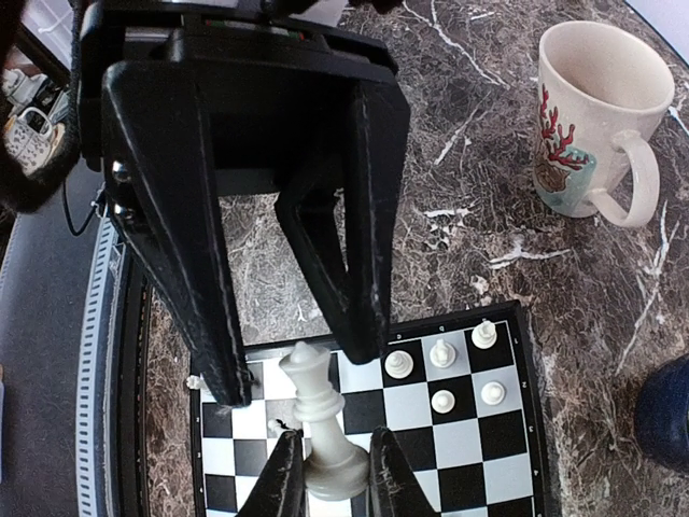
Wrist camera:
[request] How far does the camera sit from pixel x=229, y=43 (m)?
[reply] Roughly 0.079m from the viewpoint.
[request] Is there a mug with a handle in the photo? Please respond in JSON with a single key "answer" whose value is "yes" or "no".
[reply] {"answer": "yes"}
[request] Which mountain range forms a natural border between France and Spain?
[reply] The Pyrenees form a natural border between France and Spain.
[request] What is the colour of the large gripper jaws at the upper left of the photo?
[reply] Black
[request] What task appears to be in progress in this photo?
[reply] A robot gripper appears to be picking up or placing a white chess piece on a chessboard.
